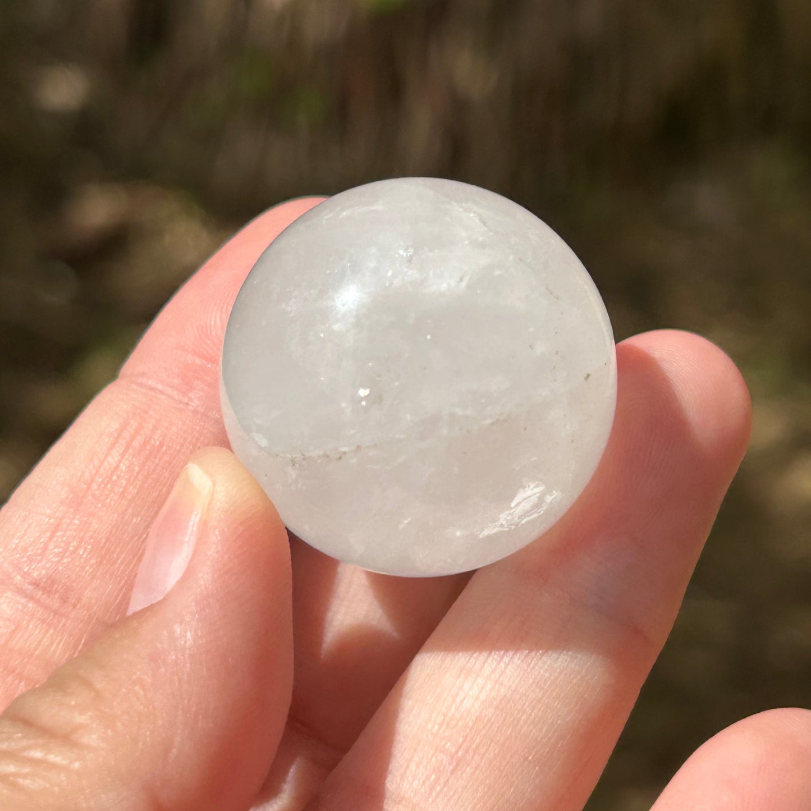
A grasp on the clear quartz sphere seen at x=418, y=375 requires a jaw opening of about 1.5 in.
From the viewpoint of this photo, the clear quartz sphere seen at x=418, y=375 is 4.8 in away.
